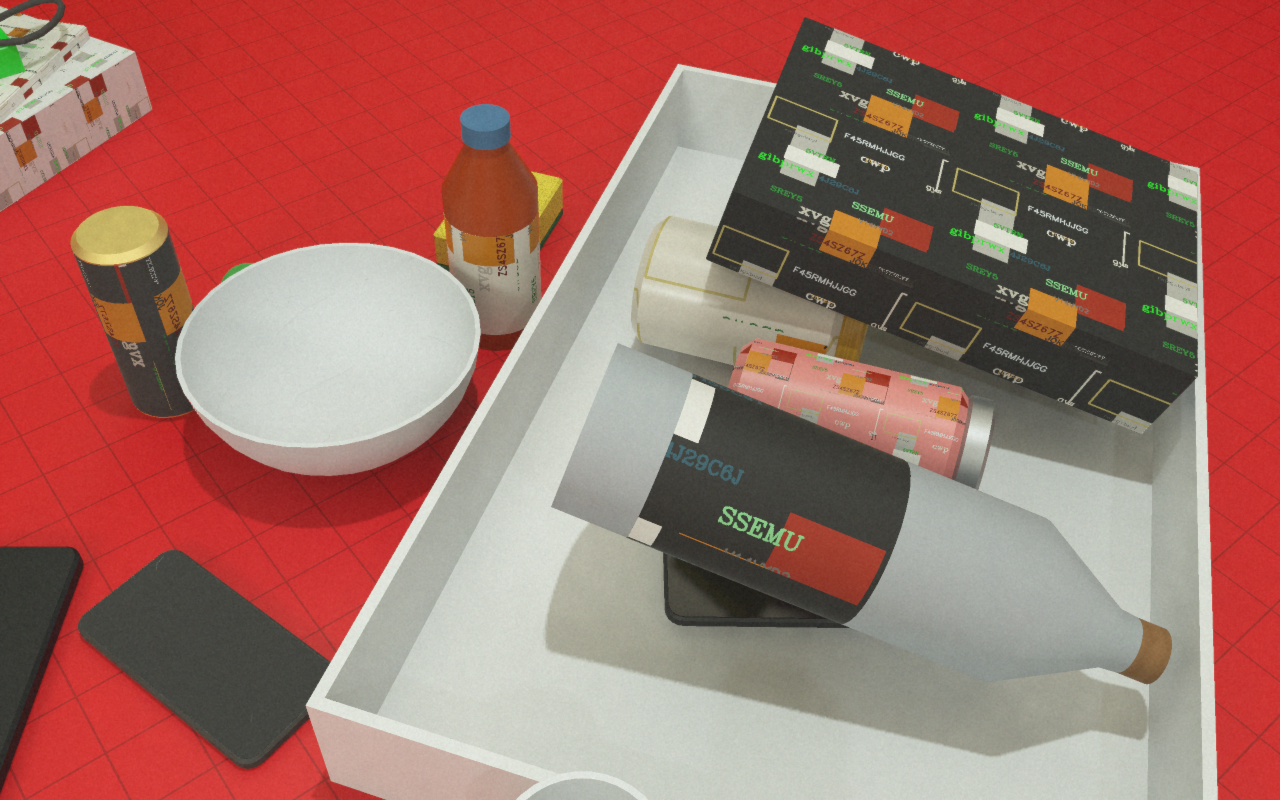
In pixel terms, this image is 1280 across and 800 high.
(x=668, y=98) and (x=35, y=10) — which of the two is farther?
(x=35, y=10)

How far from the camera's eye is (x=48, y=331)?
80.2 cm

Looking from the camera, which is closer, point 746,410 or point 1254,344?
point 746,410

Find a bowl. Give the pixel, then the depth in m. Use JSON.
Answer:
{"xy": [330, 356], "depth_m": 0.783}

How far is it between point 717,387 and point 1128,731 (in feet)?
0.950

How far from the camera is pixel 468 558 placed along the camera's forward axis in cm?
68.0

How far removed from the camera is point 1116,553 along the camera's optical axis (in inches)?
27.56

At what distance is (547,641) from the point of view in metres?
0.643

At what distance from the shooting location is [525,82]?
104.6 cm

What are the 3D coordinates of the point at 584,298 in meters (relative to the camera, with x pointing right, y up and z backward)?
(-0.038, 0.070, -0.808)

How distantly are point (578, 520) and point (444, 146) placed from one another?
0.411 meters

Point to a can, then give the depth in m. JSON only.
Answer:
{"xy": [137, 301], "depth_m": 0.677}

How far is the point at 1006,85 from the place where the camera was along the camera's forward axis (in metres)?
1.073

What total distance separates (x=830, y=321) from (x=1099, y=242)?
171 millimetres

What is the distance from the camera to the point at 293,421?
747 millimetres

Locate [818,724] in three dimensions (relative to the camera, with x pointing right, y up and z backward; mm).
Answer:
(94, -171, -614)

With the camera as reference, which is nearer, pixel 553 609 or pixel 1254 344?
pixel 553 609

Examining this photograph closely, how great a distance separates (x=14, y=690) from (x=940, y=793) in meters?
0.476

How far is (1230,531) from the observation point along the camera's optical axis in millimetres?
719
